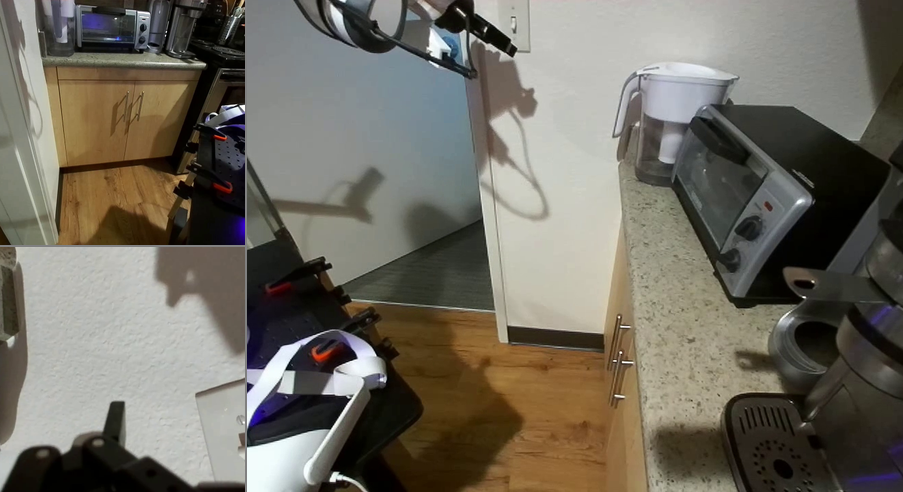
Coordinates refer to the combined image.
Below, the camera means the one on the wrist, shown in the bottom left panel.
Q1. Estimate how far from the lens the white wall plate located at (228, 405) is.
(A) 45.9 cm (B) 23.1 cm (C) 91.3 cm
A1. B

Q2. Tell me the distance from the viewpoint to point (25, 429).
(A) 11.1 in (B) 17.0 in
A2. B

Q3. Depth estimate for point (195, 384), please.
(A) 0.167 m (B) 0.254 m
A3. B

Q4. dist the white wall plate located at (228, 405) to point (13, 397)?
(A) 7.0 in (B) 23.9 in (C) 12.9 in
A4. C

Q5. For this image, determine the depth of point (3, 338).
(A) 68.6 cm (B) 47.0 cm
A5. B

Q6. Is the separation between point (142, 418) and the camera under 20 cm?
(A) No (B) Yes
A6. A

